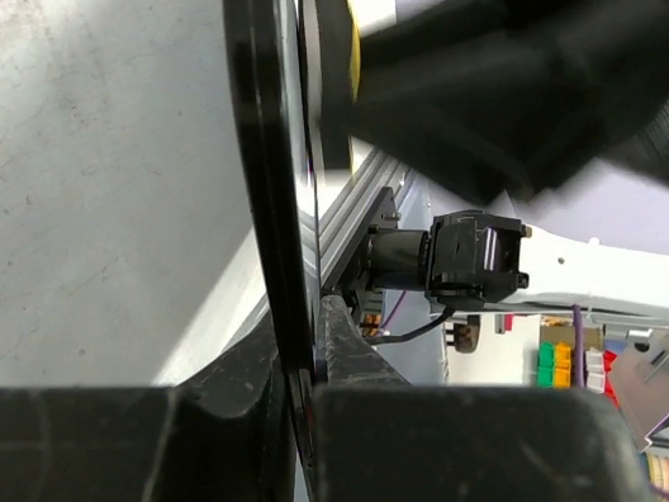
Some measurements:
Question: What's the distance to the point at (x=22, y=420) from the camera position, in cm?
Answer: Looks like 3.2 centimeters.

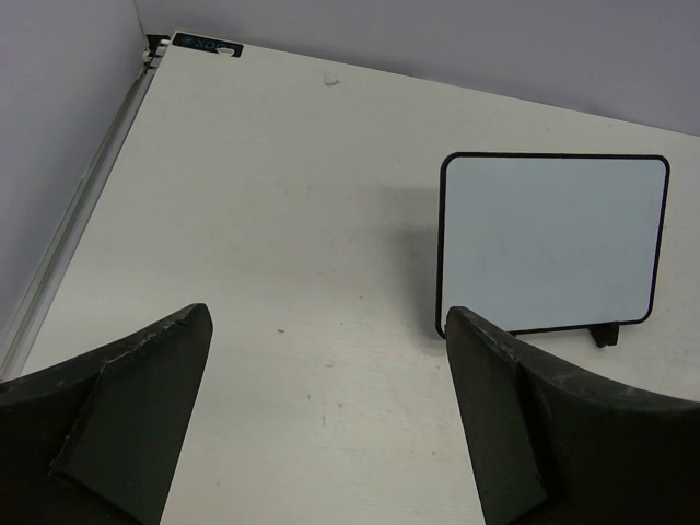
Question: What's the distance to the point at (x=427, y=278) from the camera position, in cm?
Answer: Looks like 55.2 centimeters.

